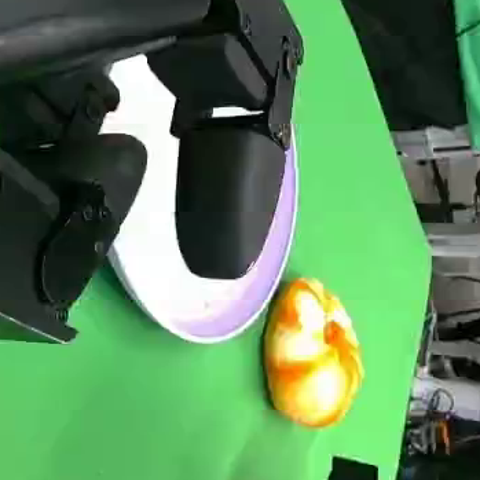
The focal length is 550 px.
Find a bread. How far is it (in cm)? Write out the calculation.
Position in the image: (312, 352)
Opposite edges: (312, 278), (312, 427)
Size in the image = 427 - 278 = 149 px
Real size ≈ 10.5 cm
Depth = focal length × real size / size in the image = 550 × 10.5 / 149 = 38.8 cm
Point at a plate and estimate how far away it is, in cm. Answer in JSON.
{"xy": [241, 292], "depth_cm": 35.5}
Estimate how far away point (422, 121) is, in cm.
107.2
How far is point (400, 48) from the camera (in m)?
0.974
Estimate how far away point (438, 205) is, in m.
3.480
